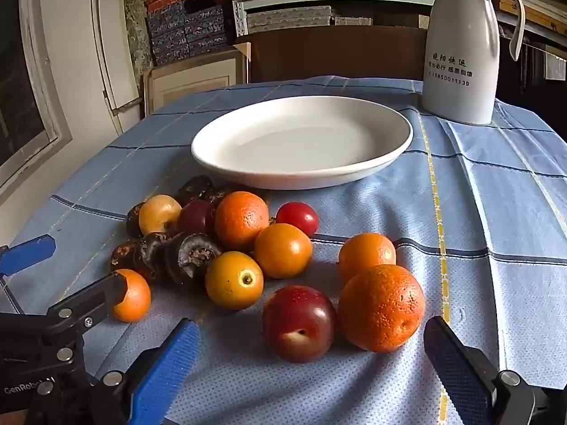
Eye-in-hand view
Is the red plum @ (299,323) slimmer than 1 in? no
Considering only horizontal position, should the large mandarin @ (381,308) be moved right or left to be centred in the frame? left
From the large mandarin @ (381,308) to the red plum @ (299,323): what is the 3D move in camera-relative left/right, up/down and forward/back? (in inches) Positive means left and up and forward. (1.5, -0.3, 0.2)
